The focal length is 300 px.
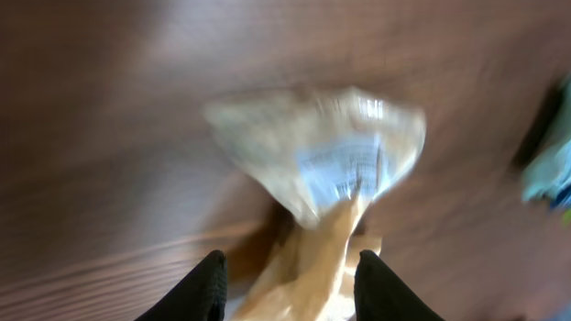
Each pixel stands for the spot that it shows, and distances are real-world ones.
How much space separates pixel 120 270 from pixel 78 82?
0.115 metres

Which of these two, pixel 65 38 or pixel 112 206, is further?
pixel 112 206

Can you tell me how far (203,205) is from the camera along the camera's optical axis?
0.614 ft

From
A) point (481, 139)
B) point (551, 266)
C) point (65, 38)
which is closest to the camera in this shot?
point (65, 38)

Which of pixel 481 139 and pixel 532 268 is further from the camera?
pixel 532 268

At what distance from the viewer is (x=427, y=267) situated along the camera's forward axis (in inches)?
12.84

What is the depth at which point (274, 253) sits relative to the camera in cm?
21.8

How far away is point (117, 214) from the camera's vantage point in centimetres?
16.8

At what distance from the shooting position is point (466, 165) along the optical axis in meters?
0.275

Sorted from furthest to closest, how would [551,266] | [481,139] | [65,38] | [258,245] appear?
[551,266]
[481,139]
[258,245]
[65,38]

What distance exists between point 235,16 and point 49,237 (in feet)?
0.502

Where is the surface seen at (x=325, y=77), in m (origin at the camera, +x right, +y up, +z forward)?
(0.025, 0.051, 0.182)

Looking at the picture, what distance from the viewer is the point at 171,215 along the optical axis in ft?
0.595

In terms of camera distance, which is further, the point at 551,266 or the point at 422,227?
the point at 551,266

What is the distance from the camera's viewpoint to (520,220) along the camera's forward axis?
367 millimetres

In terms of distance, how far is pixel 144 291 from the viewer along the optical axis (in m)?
0.197

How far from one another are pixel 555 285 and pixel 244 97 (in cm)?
68.1

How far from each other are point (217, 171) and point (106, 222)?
0.068m

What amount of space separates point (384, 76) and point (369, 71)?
13 millimetres

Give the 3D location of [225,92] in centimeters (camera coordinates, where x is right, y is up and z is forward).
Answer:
(-3.3, 3.7, 16.3)

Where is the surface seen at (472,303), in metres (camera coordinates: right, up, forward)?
(0.267, -0.204, 0.419)

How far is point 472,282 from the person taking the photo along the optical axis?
15.31 inches

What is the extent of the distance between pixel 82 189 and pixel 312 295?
0.446 feet
